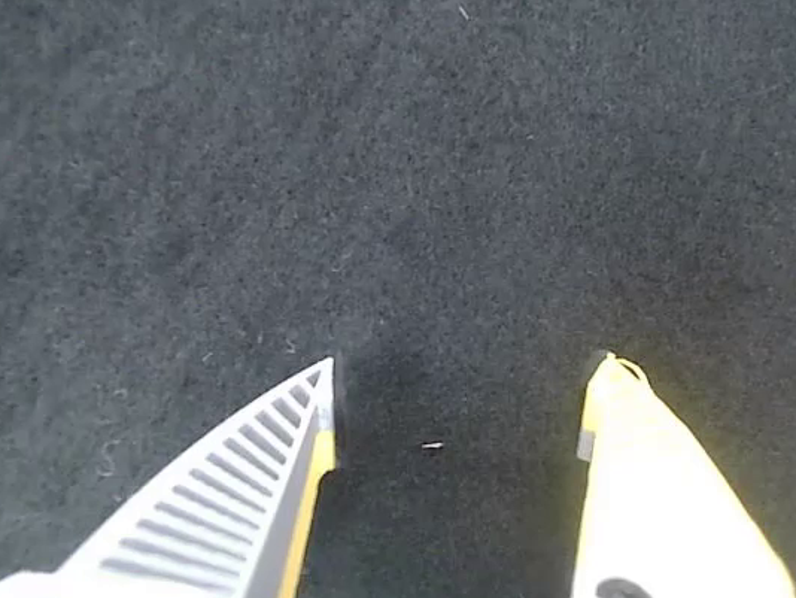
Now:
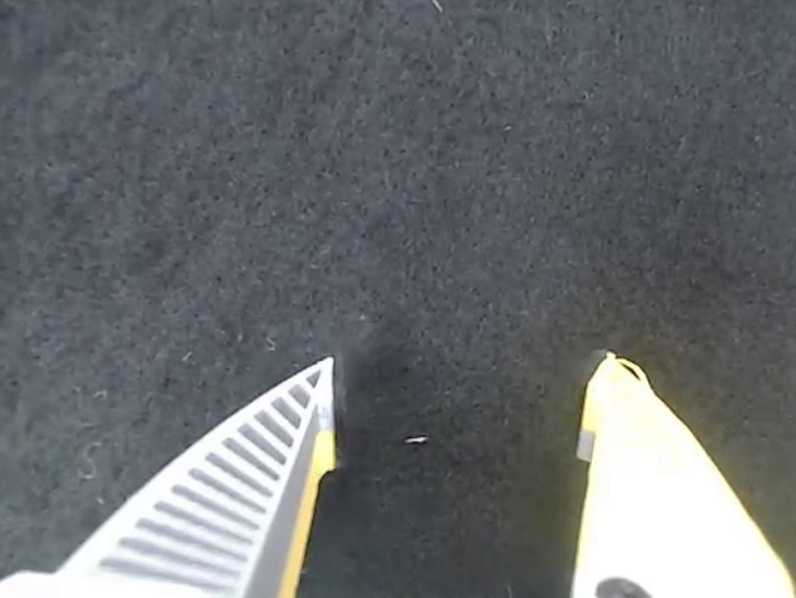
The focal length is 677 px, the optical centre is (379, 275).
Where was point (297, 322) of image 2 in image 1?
[317, 326]
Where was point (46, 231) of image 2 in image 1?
[70, 228]
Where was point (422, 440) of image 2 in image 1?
[439, 446]
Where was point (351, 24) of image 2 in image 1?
[377, 30]
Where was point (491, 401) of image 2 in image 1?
[507, 409]
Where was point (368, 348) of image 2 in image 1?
[387, 352]
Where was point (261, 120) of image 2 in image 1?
[286, 122]
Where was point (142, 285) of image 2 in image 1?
[164, 284]
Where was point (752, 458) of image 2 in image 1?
[764, 471]
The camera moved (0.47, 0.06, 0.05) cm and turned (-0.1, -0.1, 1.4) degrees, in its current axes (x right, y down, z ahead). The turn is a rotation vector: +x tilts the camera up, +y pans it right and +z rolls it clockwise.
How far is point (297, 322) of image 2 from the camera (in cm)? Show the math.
Same point in image 1: (317, 326)
Lens distortion: small
Corrected for the turn = (317, 326) rotated by (0.1, 0.1, -1.4) degrees = (319, 326)
Parallax in x = 319 - 297 = 22 px
Pixels from centre = 319 - 379 = -60 px
Depth = (focal length · move right - pixels from centre · move ahead) / parallax = (677 · 0.47 - (-60) · 0.05) / 22 = (318.19 - (-3)) / 22 = 321.19 / 22 = 14.6 cm
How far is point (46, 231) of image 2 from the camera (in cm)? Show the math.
Same point in image 1: (70, 228)
Lens distortion: small
Corrected for the turn = (70, 228) rotated by (0.1, 0.1, -1.4) degrees = (70, 234)
Parallax in x = 70 - 46 = 24 px
Pixels from centre = 70 - 379 = -309 px
Depth = (focal length · move right - pixels from centre · move ahead) / parallax = (677 · 0.47 - (-309) · 0.05) / 24 = (318.19 - (-15.45)) / 24 = 333.64 / 24 = 13.9 cm
